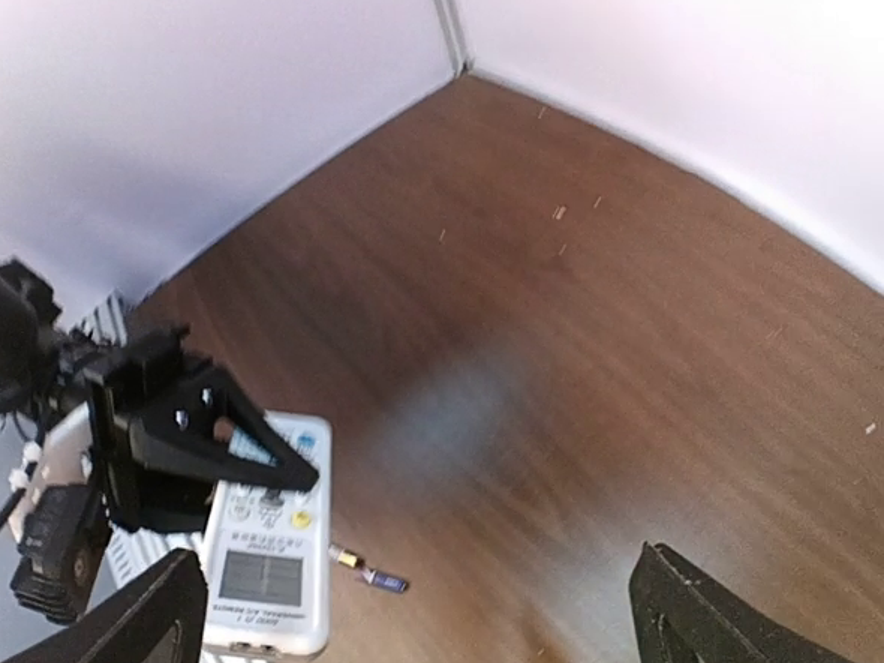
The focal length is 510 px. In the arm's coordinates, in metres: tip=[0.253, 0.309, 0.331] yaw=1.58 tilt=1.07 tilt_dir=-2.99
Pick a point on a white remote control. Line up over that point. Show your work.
White remote control: pixel (265, 537)
Spot straight below the gripper: (526, 622)
Gap right in the picture: about -0.079 m
Gap up in the picture: about 0.027 m
Picture right, in the arm's axes = (cos(yaw), sin(yaw)) = (cos(1.58), sin(1.58)) = (-0.009, 1.000)
Picture up, in the arm's axes = (-sin(yaw), cos(yaw)) = (-1.000, -0.009)
Move = gap right * picture right + gap up * picture up = -0.079 * (-0.009, 1.000) + 0.027 * (-1.000, -0.009) = (-0.026, -0.079) m
New position = tip + move = (0.253, 0.309) + (-0.026, -0.079) = (0.227, 0.230) m
Length of the move = sqrt((-0.026)^2 + (-0.079)^2) = 0.083 m
Lined up before moving (within 0.02 m)? 0.083 >= 0.02, so no
